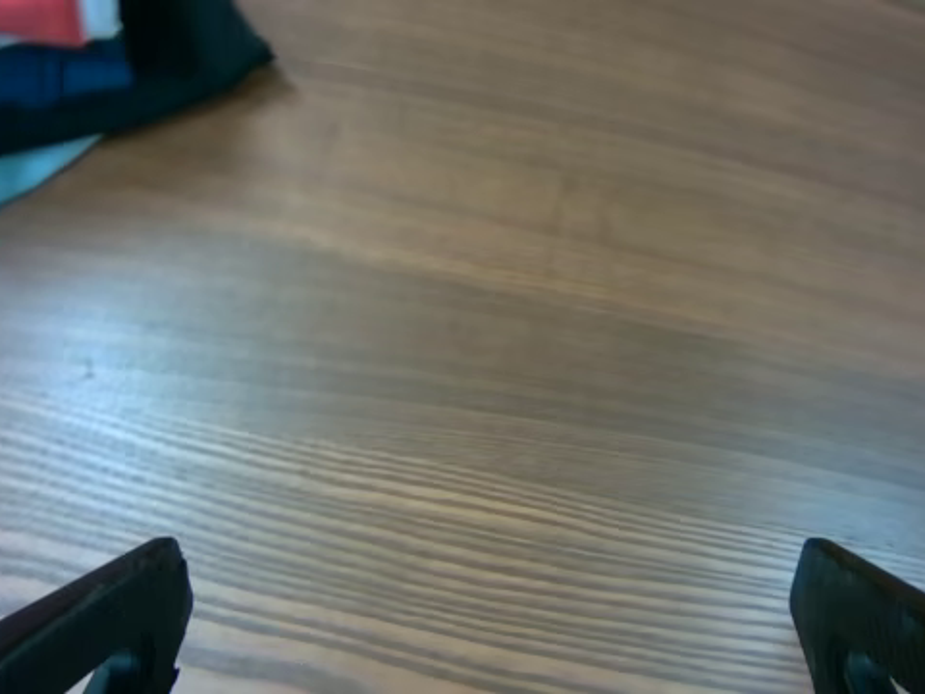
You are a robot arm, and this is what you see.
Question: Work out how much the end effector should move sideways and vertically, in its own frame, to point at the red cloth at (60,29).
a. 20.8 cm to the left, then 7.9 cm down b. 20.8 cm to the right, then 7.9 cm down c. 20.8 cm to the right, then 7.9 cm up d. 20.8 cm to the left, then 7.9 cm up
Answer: d. 20.8 cm to the left, then 7.9 cm up

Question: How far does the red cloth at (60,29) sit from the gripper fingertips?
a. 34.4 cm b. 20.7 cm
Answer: a. 34.4 cm

